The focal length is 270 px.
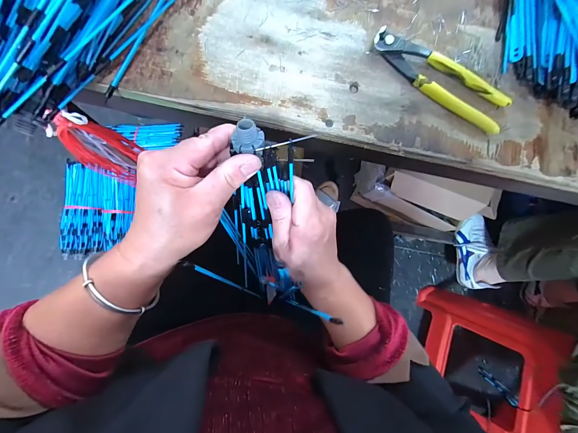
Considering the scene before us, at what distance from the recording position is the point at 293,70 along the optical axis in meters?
0.288

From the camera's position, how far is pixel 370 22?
1.004ft

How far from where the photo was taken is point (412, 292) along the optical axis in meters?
1.083

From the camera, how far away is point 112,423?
14.1 centimetres

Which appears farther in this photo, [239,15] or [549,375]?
[549,375]

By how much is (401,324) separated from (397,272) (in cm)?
88.0

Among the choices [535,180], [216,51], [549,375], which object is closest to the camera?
[216,51]

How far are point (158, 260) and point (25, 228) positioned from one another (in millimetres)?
1194

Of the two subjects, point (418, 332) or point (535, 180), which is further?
point (418, 332)

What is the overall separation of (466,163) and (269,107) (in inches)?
8.75

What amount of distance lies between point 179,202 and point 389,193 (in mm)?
784

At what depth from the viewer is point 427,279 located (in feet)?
3.626

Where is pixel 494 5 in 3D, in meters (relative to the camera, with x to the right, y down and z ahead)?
(0.253, -0.260, 0.332)

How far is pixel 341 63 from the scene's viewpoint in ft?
0.968

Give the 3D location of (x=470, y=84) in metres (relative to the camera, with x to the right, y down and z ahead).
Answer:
(0.204, -0.148, 0.303)

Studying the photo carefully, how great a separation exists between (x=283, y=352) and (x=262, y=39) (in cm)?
33.6

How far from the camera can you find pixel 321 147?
108.4 cm

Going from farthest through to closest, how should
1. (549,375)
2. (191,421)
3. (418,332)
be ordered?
(418,332), (549,375), (191,421)

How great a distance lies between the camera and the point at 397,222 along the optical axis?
926 mm

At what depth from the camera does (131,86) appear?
0.263 meters

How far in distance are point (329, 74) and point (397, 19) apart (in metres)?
0.111

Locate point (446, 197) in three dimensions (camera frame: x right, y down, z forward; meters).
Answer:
(0.456, -0.055, 0.782)
